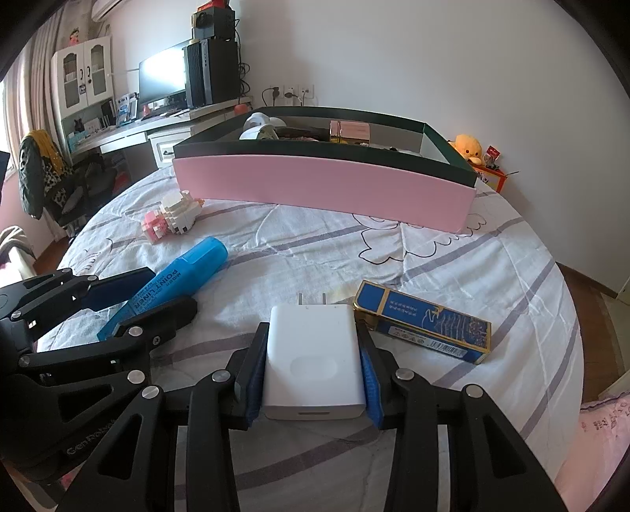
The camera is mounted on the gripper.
The yellow plush at (469, 148) has a depth from the camera of 833 mm.
Between the marker at (185, 268) and the white plug charger at (315, 355), the more distant from the lens is the marker.
Between the marker at (185, 268) and the white plug charger at (315, 355), the distance is 94 mm.
From the lens, the spot at (163, 115) is about 820 mm away.
The camera sees the spot at (180, 240) at a depth of 172 mm.
